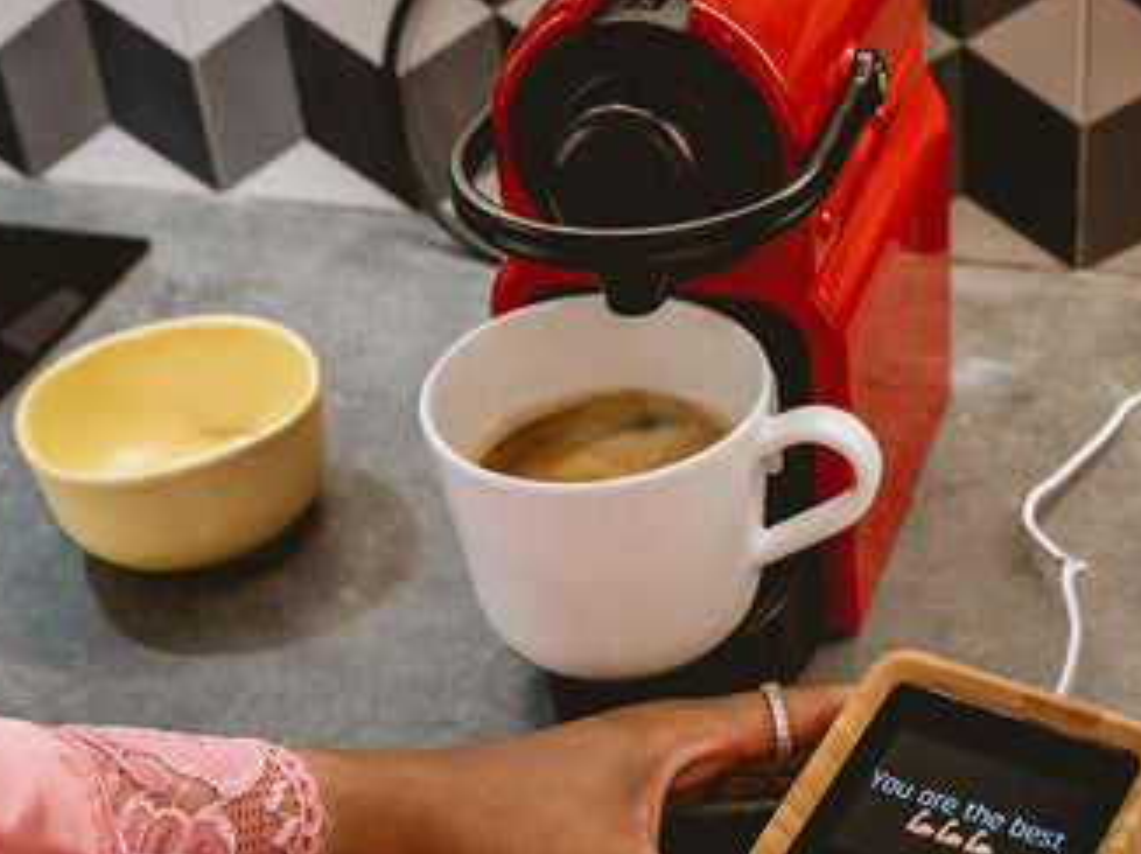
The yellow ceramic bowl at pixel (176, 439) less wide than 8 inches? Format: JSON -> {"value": true}
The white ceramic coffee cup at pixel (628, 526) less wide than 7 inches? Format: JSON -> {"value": true}
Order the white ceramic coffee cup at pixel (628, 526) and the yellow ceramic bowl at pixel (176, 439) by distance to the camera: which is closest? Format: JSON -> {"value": "white ceramic coffee cup"}
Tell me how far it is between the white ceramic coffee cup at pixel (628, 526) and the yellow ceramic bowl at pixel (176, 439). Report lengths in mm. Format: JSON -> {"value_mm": 285}
